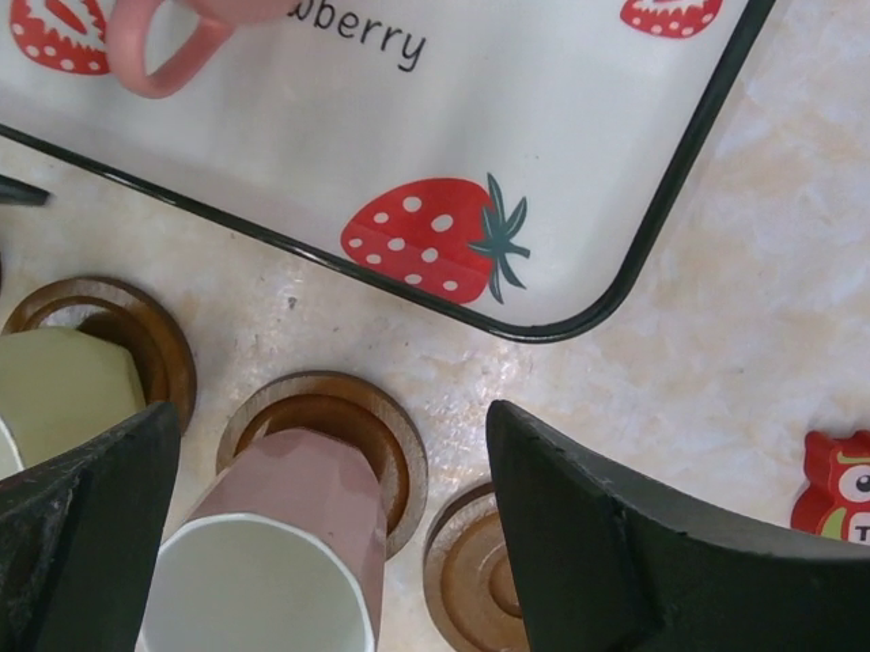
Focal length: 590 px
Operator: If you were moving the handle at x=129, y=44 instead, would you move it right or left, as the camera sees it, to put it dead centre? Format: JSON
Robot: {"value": "right"}
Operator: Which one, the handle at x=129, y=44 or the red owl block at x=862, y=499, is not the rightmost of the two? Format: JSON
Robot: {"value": "the handle"}
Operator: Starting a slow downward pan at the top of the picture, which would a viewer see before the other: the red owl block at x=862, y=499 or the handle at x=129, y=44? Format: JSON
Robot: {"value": "the handle"}
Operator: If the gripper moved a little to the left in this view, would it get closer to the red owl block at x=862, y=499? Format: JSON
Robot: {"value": "no"}
